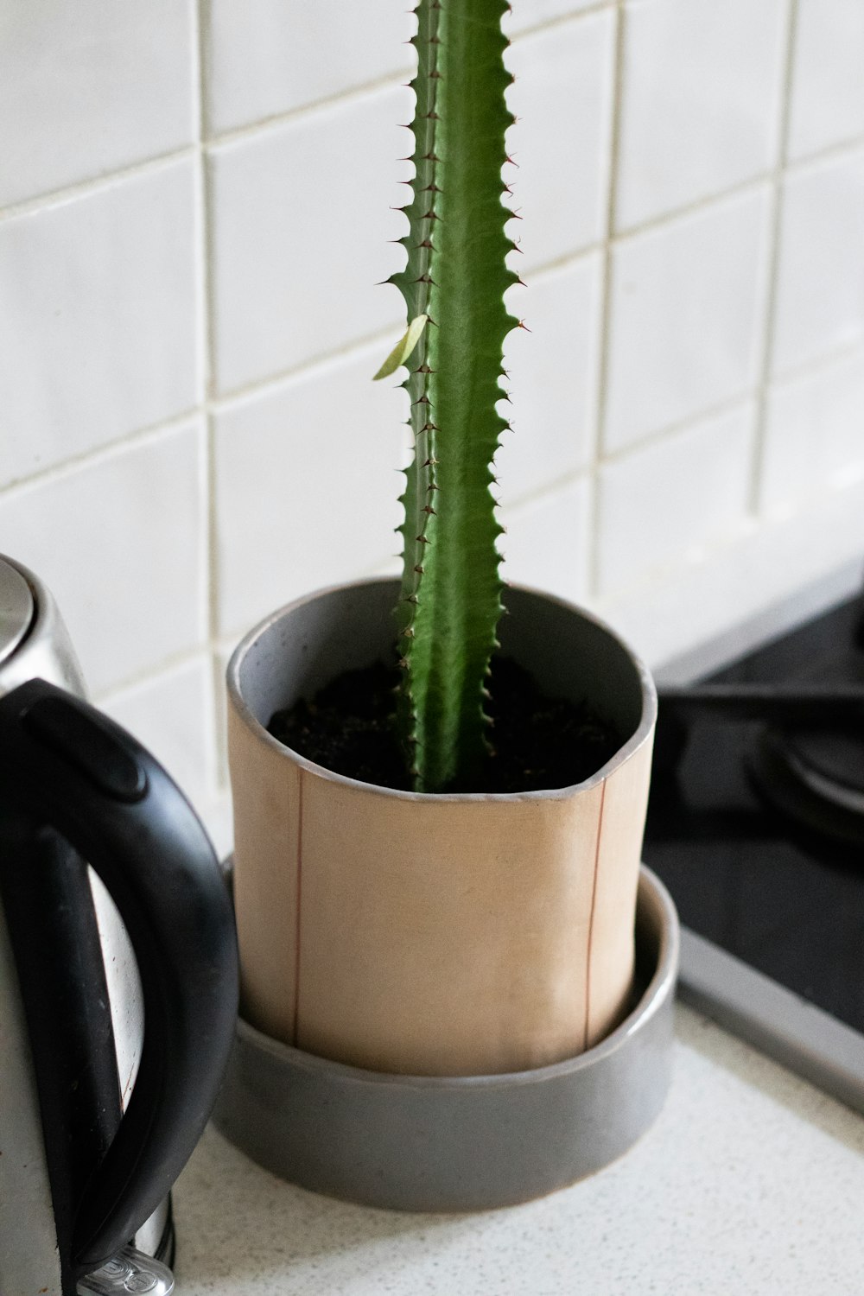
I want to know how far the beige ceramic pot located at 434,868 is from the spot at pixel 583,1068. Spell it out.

ten centimetres

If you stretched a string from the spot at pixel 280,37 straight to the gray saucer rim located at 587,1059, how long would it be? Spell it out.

thirty-five centimetres

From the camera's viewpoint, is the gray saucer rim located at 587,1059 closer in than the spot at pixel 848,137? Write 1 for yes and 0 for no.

1

